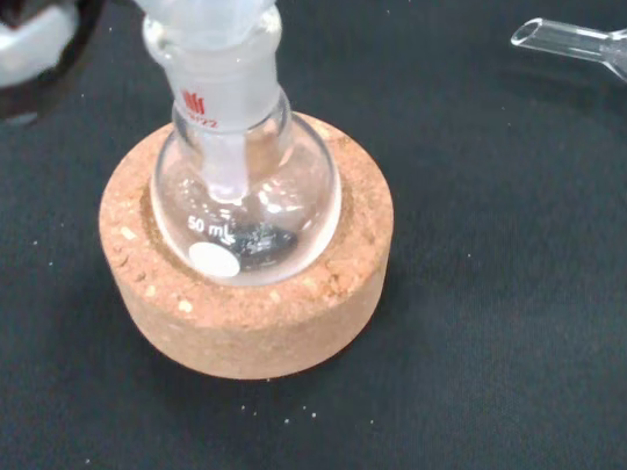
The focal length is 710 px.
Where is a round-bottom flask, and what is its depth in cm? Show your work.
Location: (253, 231)
Edges: (153, 203), (339, 180)
Apparent size = sqrt((339 - 153)^2 + (203 - 180)^2) = 187 px
Actual size ≈ 4.9 cm
Depth = focal length * actual size / apparent size = 710 * 4.9 / 187 = 18.6 cm
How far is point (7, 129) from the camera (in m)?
0.240
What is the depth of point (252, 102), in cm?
15.6
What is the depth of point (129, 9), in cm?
28.2
